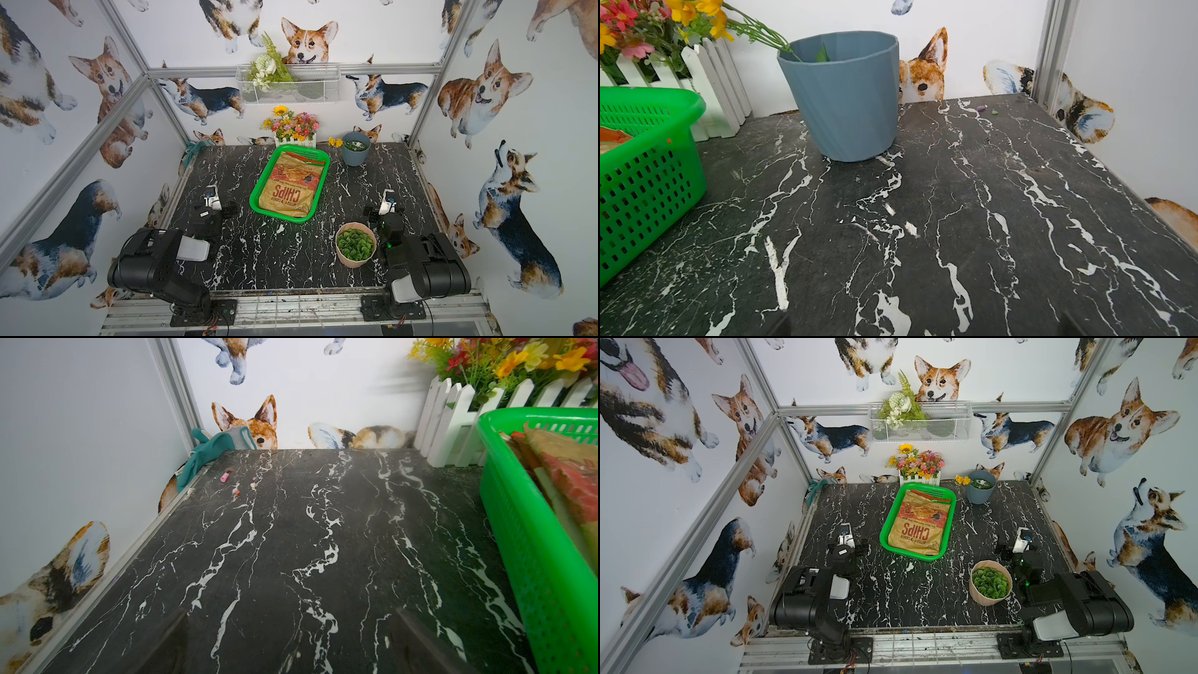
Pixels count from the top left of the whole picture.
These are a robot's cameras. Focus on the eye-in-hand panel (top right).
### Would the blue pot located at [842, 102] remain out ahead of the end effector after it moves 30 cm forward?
no

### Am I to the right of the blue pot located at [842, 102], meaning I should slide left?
yes

